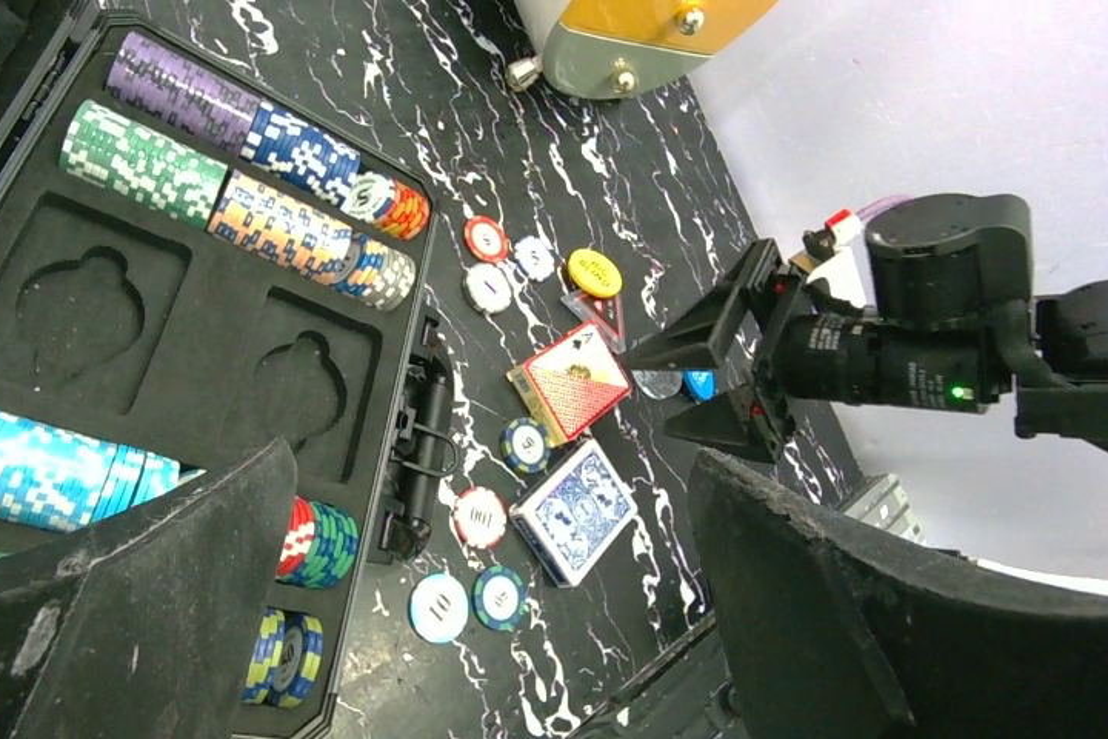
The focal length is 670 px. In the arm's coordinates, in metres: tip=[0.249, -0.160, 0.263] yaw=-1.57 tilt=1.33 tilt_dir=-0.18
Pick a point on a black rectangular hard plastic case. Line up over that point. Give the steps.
Black rectangular hard plastic case: at (188, 388)
Spot straight below the gripper: (202, 563)
Error right in the picture ~ -0.030 m
Error up in the picture ~ 0.071 m
Picture right, in the arm's axes = (cos(yaw), sin(yaw)) = (cos(-1.57), sin(-1.57)) = (0.001, -1.000)
Picture up, in the arm's axes = (-sin(yaw), cos(yaw)) = (1.000, 0.001)
Move = error right * picture right + error up * picture up = -0.030 * (0.001, -1.000) + 0.071 * (1.000, 0.001) = (0.071, 0.030) m
Target = tip + move = (0.249, -0.160) + (0.071, 0.030) = (0.320, -0.130) m
Length of the move = sqrt(0.071**2 + 0.030**2) = 0.077 m
Lined up already (within 0.02 m)? 0.077 >= 0.02, so no
